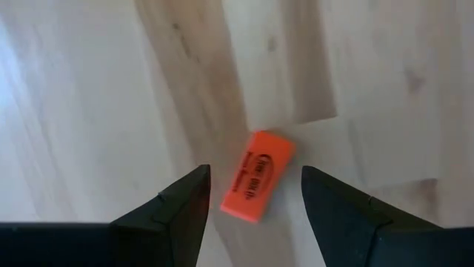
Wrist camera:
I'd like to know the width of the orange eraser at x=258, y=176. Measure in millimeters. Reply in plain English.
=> The width across the orange eraser at x=258, y=176 works out to 20 mm.
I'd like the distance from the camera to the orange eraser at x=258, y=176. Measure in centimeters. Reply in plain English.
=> The camera is separated from the orange eraser at x=258, y=176 by 11.9 cm.
